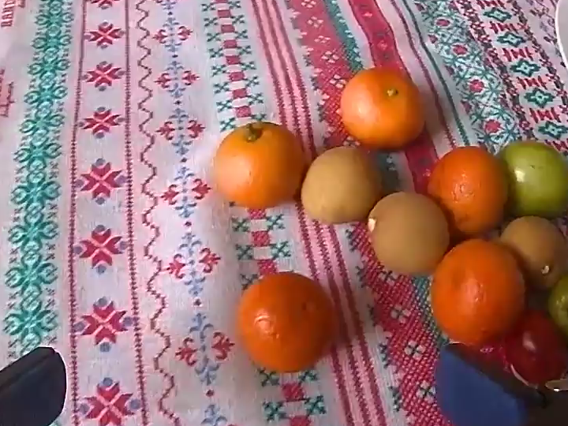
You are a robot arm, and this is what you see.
Relative to the orange located at (288, 323), the cloth located at (113, 28) in camera depth is farther.
Since the orange located at (288, 323) won't move, the cloth located at (113, 28) must go to the right in the image to meet it.
the on-screen vertical direction for getting the orange located at (288, 323) to the cloth located at (113, 28) is up
